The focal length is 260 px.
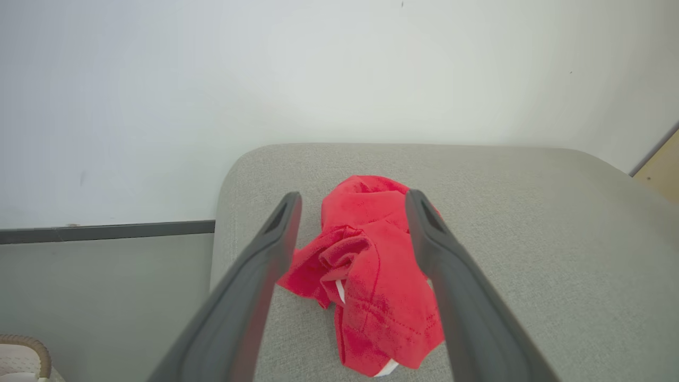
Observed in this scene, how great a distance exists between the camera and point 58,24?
0.373 meters

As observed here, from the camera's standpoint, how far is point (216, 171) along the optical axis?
0.601 m

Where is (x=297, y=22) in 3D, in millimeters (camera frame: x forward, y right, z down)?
(435, -70, -280)

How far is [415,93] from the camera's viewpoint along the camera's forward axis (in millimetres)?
564

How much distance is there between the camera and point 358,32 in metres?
0.462

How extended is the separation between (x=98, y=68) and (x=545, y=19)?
32.47 inches

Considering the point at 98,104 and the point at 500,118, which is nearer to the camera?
the point at 98,104

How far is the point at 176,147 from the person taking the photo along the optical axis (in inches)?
21.45

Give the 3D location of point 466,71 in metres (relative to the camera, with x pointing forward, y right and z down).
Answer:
(0.543, 0.266, -0.245)

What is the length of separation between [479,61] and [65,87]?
2.585ft

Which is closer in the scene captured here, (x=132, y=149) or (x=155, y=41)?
(x=155, y=41)

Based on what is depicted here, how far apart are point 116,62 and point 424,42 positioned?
0.547 m

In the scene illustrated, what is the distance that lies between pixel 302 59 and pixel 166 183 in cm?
41.2

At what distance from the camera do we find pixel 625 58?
1.852 ft

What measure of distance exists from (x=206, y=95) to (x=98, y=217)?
448mm

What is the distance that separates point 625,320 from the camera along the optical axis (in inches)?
12.11

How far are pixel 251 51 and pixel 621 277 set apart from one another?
681 millimetres

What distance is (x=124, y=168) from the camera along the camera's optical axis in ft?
1.797

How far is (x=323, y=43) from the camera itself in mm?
465

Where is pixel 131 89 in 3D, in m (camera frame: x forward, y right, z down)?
(0.463, -0.380, -0.180)
